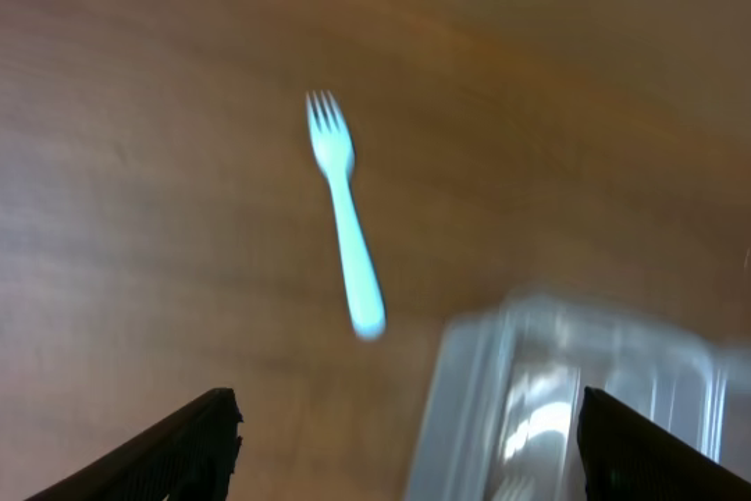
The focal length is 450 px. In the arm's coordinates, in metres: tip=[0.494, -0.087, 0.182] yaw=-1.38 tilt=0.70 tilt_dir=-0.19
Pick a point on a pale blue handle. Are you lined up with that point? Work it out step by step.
Pale blue handle: at (362, 287)
Going straight down, the gripper lands at: (313, 360)
Gap right in the image ≈ 0.028 m
Gap up in the image ≈ 0.046 m
Image right, in the arm's axes = (cos(yaw), sin(yaw)) = (cos(-1.38), sin(-1.38)) = (0.190, -0.982)
Image up, in the arm's axes = (-sin(yaw), cos(yaw)) = (0.982, 0.190)
Move = gap right × image right + gap up × image up = 0.028 × (0.190, -0.982) + 0.046 × (0.982, 0.190) = (0.050, -0.019) m
Goal = tip + move = (0.494, -0.087) + (0.050, -0.019) = (0.544, -0.106) m
Distance to move = √(0.050² + (-0.019)²) = 0.053 m
Lined up (within 0.02 m)? 0.053 ≥ 0.02, so no
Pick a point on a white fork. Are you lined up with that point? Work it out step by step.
White fork: at (331, 139)
Going straight down, the gripper lands at: (313, 360)
Gap right in the image ≈ 0.005 m
Gap up in the image ≈ 0.145 m
Image right, in the arm's axes = (cos(yaw), sin(yaw)) = (cos(-1.38), sin(-1.38)) = (0.190, -0.982)
Image up, in the arm's axes = (-sin(yaw), cos(yaw)) = (0.982, 0.190)
Move = gap right × image right + gap up × image up = 0.005 × (0.190, -0.982) + 0.145 × (0.982, 0.190) = (0.143, 0.023) m
Goal = tip + move = (0.494, -0.087) + (0.143, 0.023) = (0.637, -0.064) m
Distance to move = √(0.143² + 0.023²) = 0.145 m
Lined up (within 0.02 m)? 0.145 ≥ 0.02, so no
